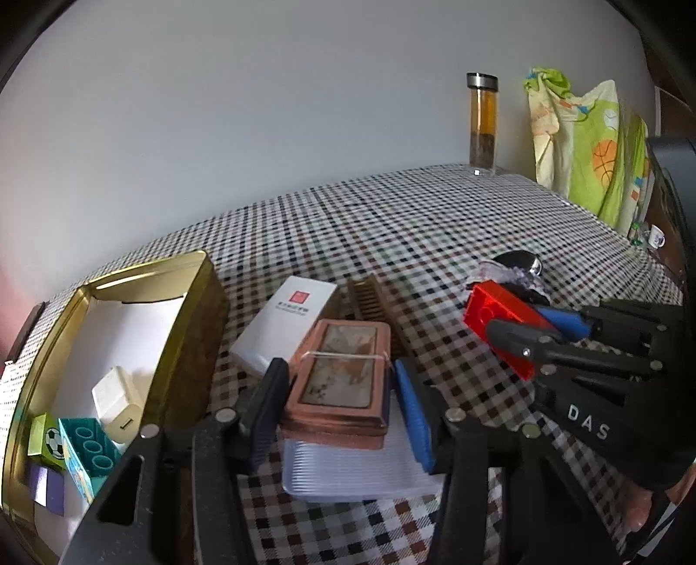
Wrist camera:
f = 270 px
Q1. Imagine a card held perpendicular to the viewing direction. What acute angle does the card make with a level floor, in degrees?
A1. 51°.

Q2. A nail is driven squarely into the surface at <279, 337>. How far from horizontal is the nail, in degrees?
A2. 87°.

